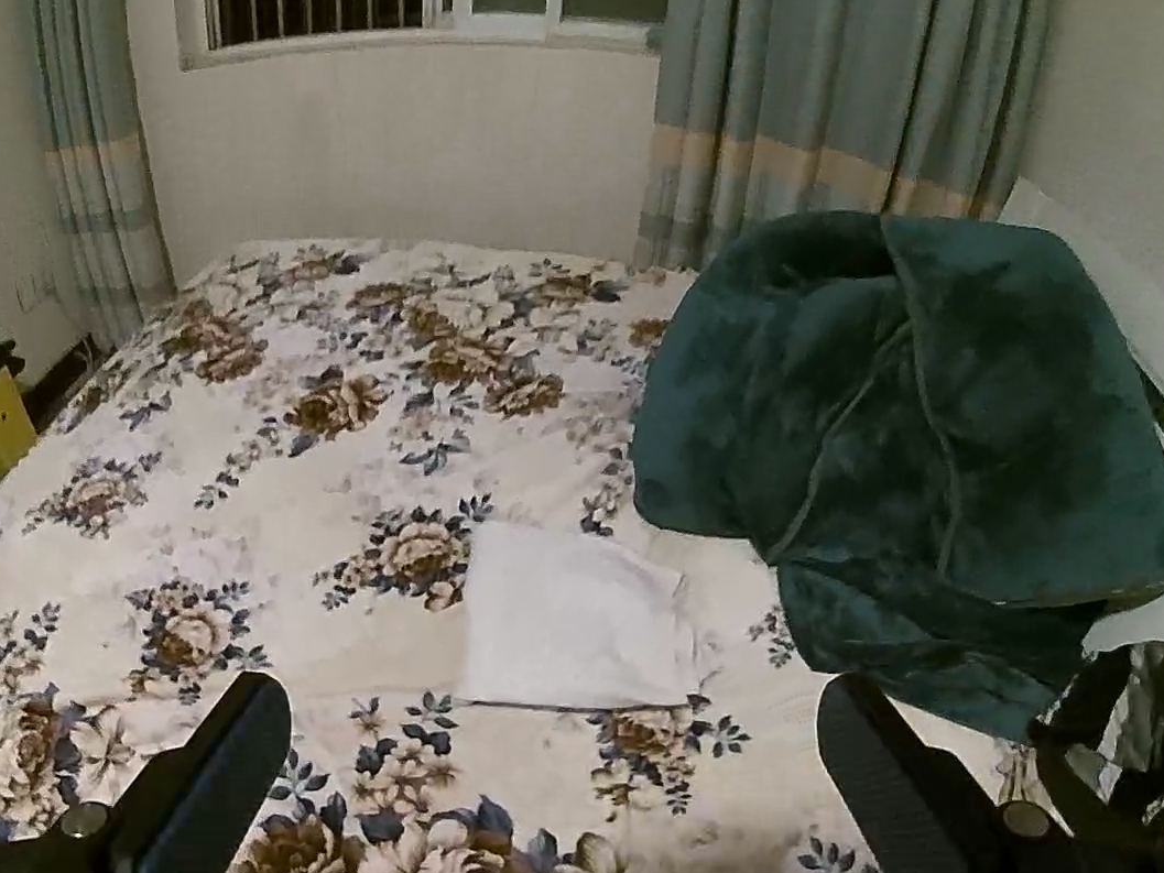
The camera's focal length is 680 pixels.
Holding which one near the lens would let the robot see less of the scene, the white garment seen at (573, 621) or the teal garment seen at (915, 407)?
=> The teal garment
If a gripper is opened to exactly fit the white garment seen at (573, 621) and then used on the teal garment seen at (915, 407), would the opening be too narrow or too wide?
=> Too narrow
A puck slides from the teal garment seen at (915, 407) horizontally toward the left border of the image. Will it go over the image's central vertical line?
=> Yes
